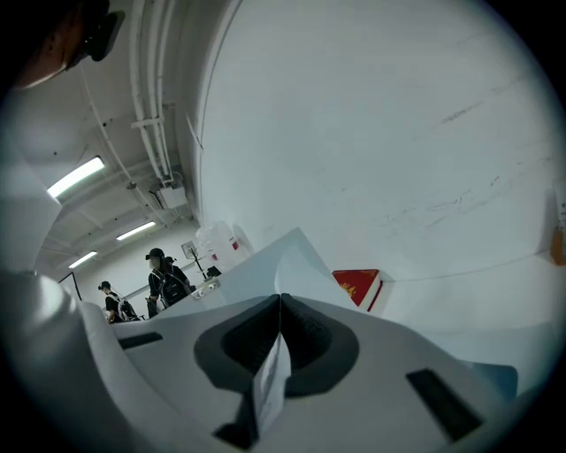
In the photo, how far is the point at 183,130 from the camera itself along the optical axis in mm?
1569

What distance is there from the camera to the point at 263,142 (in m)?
0.47

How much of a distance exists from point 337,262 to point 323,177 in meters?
0.28

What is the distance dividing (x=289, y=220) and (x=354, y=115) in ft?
1.32

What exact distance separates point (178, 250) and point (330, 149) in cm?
541.3

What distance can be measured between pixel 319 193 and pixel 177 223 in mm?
5415

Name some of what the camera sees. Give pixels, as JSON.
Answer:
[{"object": "thin white sheet", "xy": [271, 386]}]

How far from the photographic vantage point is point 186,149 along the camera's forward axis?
6.441 feet

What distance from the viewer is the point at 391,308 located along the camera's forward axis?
0.723ft

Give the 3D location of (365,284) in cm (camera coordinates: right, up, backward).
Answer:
(21.0, -14.2, -28.7)

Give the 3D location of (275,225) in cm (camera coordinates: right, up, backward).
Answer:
(-2.9, 1.3, -62.7)

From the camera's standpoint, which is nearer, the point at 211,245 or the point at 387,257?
the point at 387,257

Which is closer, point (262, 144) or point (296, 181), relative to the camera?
point (296, 181)

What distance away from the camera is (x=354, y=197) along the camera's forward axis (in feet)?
1.00

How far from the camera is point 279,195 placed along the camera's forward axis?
52.2 centimetres

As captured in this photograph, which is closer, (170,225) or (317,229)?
(317,229)

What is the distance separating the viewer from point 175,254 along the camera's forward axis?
3.93m

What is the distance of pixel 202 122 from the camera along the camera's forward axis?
2.875 feet
